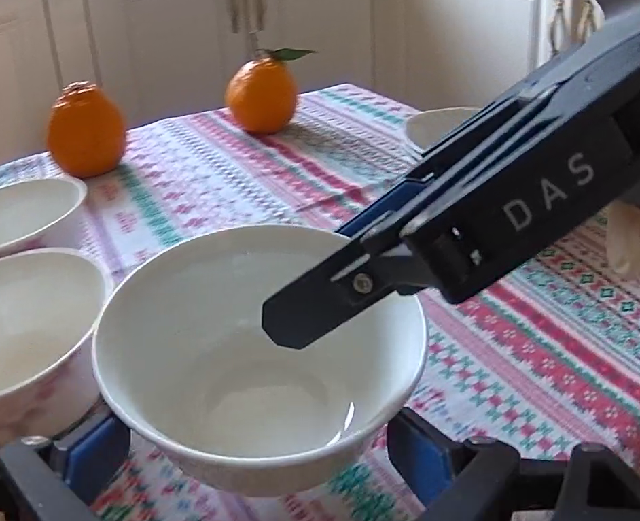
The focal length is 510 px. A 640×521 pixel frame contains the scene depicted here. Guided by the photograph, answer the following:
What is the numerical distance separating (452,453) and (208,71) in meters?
1.181

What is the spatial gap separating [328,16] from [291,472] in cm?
129.8

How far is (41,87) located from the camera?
36.85 inches

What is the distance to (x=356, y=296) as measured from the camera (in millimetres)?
124

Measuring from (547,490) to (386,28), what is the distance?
135.4 centimetres

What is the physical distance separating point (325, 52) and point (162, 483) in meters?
1.263

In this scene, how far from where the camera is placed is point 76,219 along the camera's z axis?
0.286 m

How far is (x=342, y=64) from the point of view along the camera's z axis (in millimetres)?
1313

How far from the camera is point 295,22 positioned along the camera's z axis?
3.881ft

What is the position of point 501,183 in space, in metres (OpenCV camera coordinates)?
(0.033, -0.014, 0.087)

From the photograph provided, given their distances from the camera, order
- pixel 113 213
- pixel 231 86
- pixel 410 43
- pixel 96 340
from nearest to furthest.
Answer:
1. pixel 96 340
2. pixel 113 213
3. pixel 231 86
4. pixel 410 43

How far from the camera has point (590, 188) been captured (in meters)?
0.084

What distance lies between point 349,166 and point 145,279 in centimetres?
31.1

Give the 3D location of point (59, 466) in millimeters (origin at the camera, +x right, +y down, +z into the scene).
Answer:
(-56, 45, 94)

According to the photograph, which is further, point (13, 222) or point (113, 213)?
point (113, 213)

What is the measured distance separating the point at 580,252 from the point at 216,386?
0.916 feet

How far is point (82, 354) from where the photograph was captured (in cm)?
18.2

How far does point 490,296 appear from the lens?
291 millimetres

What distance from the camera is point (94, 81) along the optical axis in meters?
1.001

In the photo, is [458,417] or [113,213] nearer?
[458,417]

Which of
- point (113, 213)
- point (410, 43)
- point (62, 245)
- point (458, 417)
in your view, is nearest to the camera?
point (458, 417)

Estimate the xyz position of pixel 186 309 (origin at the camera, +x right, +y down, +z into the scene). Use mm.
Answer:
(-50, 18, 184)
